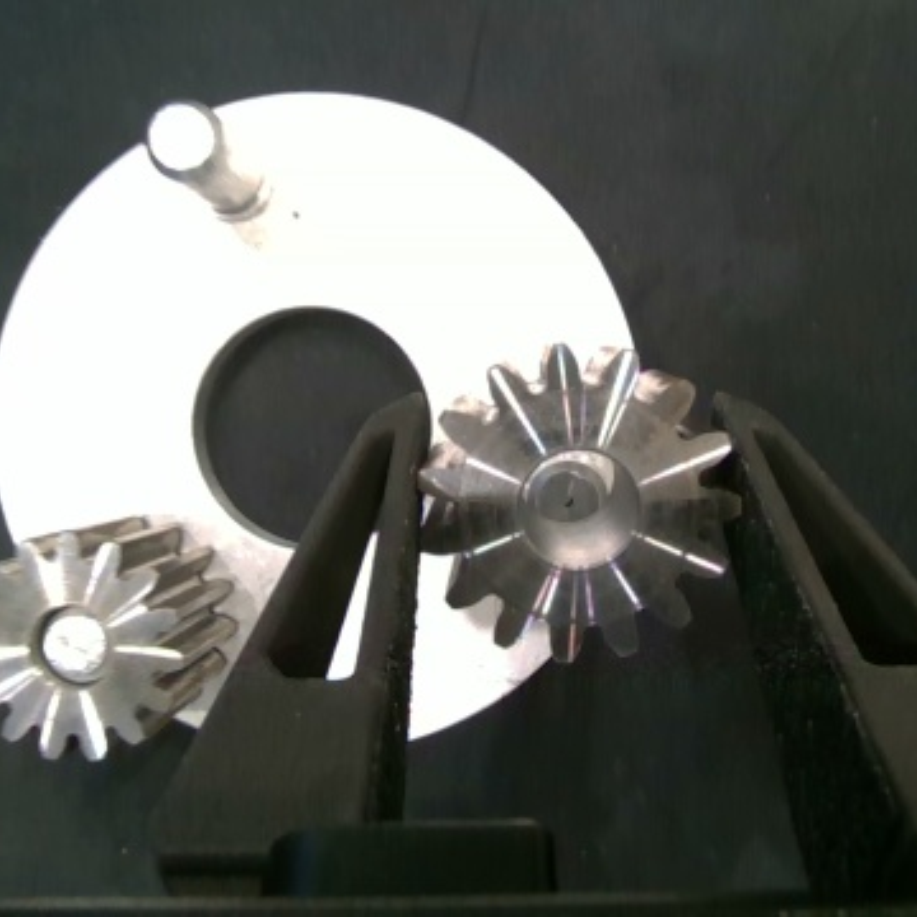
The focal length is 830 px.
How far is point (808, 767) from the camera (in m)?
0.08
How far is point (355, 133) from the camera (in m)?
0.17
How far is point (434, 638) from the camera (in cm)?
17.4
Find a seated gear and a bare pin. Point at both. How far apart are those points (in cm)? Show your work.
Seated gear: at (77, 645), depth ≈ 15.1 cm
Bare pin: at (182, 133), depth ≈ 14.6 cm
Offset in the image plane ≈ 9.4 cm
Depth offset = 15.1 − 14.6 = 0.5 cm
Straight-line distance = √(offset in the image plane² + depth offset²) = √(9.4² + 0.5²) = 9.4 cm
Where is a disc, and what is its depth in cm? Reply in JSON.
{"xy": [108, 357], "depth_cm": 17.6}
